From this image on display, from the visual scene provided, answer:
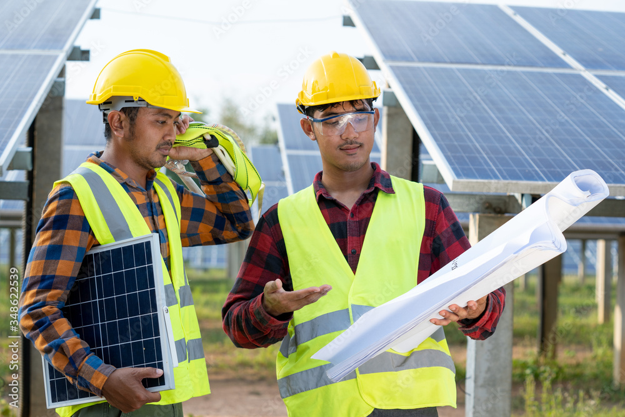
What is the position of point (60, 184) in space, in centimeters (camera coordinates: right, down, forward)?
(-103, -10, 246)

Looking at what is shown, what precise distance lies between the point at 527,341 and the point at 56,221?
1201 centimetres

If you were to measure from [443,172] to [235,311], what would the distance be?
1672mm

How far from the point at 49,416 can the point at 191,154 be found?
3.39m

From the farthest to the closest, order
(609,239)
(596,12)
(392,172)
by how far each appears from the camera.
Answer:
(609,239) → (596,12) → (392,172)

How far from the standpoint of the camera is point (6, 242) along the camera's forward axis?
33.6 meters

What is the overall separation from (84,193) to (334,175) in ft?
3.70

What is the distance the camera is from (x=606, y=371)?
10047 mm

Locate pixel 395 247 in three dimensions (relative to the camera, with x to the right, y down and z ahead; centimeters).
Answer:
(37, 17, 265)

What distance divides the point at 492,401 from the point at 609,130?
2195 mm

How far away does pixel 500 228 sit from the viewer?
222cm

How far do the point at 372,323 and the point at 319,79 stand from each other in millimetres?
1234

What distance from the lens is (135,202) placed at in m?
2.69

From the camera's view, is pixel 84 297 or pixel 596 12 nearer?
pixel 84 297

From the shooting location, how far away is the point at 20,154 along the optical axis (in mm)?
3875

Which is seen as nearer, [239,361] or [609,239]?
[239,361]

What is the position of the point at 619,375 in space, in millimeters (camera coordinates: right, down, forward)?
(4780, 2597, 9422)

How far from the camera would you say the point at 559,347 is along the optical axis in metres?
12.4

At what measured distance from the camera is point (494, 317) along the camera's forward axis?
2.48 metres

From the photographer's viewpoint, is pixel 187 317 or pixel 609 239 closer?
pixel 187 317

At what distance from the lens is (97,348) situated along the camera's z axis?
8.07 feet

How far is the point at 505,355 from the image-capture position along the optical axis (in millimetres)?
4609

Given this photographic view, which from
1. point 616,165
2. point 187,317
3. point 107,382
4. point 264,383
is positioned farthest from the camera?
point 264,383
